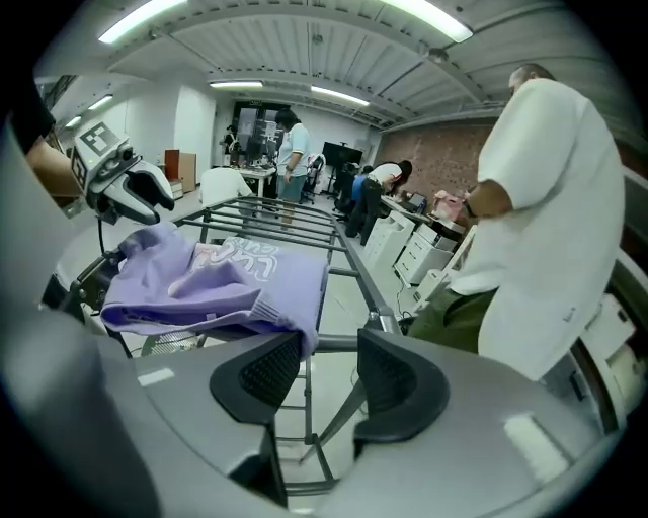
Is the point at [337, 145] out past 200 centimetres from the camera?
Yes.
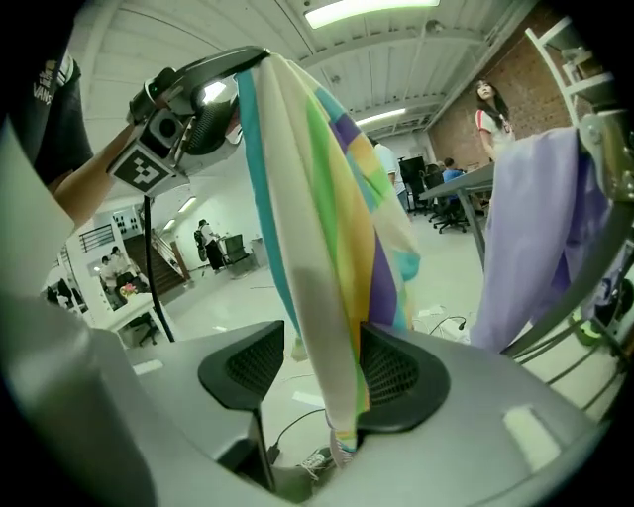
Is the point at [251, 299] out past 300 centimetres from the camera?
No.
